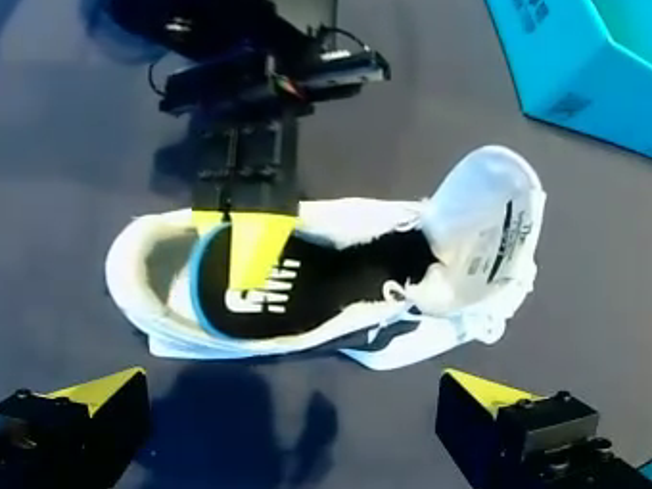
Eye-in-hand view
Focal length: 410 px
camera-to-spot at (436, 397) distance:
28.6 cm
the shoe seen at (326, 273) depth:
21.6 cm
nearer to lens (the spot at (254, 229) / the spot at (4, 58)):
The spot at (254, 229)
